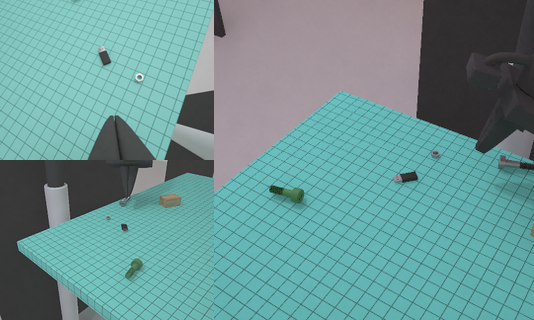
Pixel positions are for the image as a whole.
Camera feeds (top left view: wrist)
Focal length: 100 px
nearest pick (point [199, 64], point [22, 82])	point [22, 82]
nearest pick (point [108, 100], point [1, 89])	point [108, 100]
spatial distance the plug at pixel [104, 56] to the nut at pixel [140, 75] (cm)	7
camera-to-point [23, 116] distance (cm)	18
